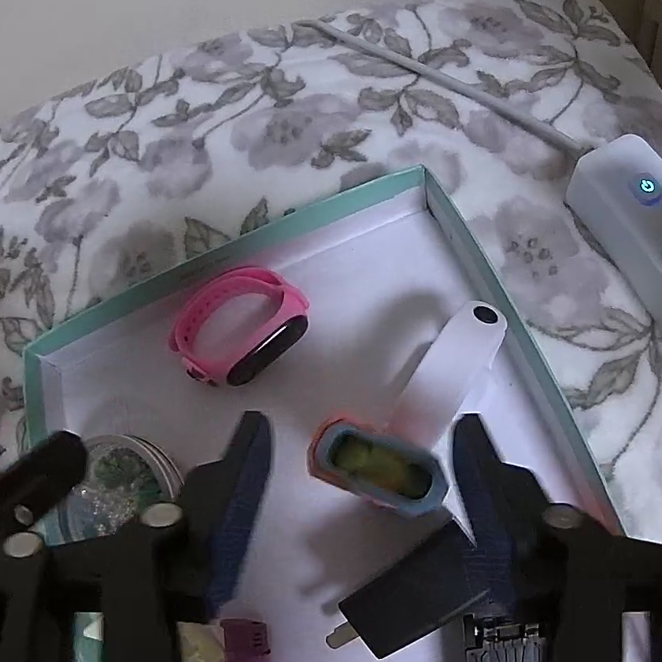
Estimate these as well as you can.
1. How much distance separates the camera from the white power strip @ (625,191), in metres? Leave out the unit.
0.200
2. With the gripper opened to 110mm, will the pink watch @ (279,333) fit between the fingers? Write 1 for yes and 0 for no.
1
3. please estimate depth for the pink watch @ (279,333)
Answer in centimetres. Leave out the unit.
20.7
